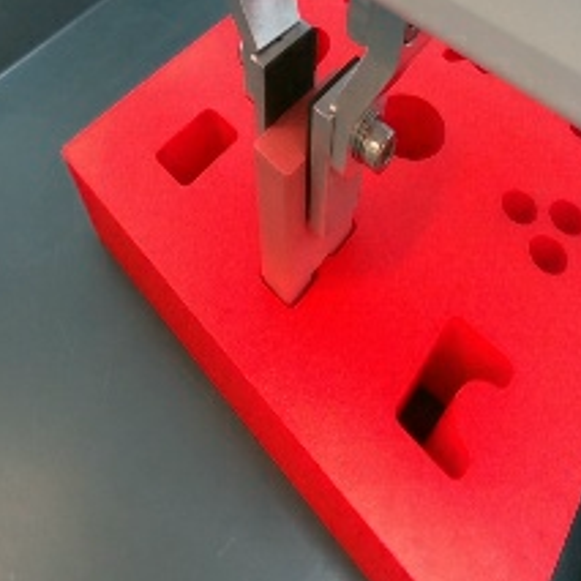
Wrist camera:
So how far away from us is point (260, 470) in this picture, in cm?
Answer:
18.5
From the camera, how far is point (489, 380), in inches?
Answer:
6.5
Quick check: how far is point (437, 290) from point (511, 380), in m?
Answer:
0.035
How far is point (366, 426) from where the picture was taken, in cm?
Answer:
14.3
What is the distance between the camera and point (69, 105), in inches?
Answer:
11.0
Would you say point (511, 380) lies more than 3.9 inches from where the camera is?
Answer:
yes
